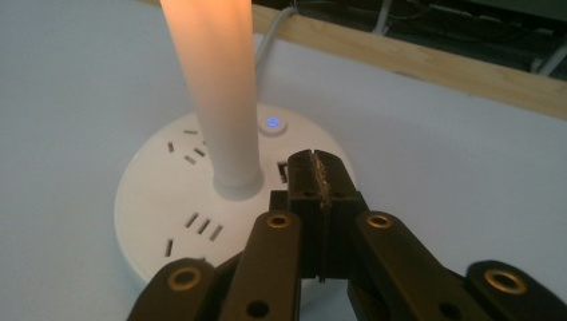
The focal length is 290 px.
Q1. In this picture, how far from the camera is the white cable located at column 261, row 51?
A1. 26.4 centimeters

